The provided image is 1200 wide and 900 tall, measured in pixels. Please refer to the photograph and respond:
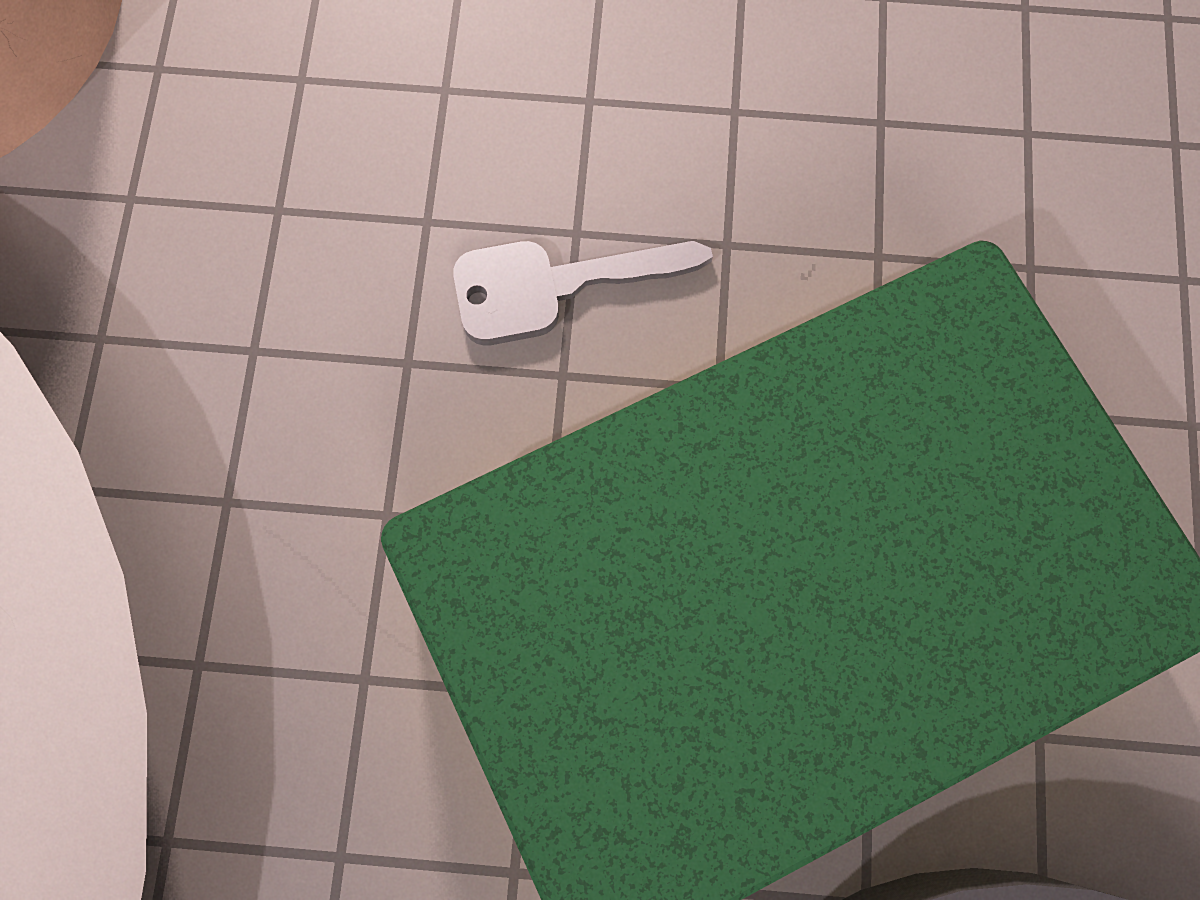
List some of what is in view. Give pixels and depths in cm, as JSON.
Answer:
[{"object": "key", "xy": [541, 286], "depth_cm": 21.1}]

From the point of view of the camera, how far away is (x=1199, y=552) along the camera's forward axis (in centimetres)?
20.1

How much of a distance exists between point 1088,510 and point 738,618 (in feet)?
0.190

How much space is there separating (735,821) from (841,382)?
2.76 inches

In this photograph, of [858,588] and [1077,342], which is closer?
[858,588]

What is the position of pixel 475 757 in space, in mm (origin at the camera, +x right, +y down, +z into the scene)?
(-22, 53, 192)

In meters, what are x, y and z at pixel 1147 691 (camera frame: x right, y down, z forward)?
(0.096, 0.043, 0.195)

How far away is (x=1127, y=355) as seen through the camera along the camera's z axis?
0.211 metres

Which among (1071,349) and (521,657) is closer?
(521,657)

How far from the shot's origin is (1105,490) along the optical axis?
0.573 ft

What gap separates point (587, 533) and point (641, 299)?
60 millimetres

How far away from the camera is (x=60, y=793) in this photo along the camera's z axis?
0.174m

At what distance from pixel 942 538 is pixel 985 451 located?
0.016 meters

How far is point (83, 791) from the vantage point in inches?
6.81

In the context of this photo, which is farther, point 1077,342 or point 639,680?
point 1077,342

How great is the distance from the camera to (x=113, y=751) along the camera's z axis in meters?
0.173

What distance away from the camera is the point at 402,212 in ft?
0.719

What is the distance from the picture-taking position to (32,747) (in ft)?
0.583
